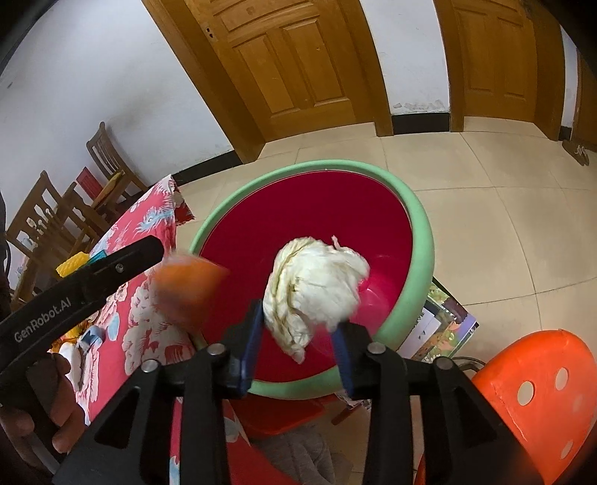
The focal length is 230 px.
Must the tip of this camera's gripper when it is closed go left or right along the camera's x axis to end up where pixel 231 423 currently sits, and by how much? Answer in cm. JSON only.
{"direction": "left", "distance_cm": 5.1}

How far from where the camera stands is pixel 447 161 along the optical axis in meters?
0.870

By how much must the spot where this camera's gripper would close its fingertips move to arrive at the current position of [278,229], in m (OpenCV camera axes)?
(-0.027, -0.062, 0.193)

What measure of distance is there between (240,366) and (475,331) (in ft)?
2.306

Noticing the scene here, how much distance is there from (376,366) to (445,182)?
3.321ft

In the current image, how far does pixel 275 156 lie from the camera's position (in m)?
1.380

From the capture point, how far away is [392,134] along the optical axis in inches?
43.31

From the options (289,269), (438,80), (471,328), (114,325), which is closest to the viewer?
(289,269)

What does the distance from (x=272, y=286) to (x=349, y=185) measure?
180 mm

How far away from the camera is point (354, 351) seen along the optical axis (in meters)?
0.078

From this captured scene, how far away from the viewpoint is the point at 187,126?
125.9 centimetres

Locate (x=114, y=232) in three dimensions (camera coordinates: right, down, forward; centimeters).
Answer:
(-37.8, -3.0, 36.6)

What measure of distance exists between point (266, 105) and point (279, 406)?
1.560 metres

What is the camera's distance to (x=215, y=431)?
4.1cm

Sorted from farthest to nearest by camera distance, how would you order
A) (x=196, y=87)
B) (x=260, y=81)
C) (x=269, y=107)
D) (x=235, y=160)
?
(x=235, y=160) > (x=269, y=107) > (x=260, y=81) > (x=196, y=87)

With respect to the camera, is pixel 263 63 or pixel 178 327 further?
pixel 263 63

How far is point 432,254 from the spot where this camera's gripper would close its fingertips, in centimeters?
9.4

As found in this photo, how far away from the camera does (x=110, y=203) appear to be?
1281 mm

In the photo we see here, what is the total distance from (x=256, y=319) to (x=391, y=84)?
4.095ft

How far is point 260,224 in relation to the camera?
12.06 inches

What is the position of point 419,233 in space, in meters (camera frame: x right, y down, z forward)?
(0.083, -0.009, 0.138)

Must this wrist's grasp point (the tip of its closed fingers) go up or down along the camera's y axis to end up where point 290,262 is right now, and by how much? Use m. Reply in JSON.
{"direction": "up", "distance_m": 0.029}

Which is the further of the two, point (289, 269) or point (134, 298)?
point (134, 298)

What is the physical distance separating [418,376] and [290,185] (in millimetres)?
254

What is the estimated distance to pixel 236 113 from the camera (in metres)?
1.241

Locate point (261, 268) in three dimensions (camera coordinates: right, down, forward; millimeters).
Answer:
(-52, 32, 340)

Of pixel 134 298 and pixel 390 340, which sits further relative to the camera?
pixel 134 298
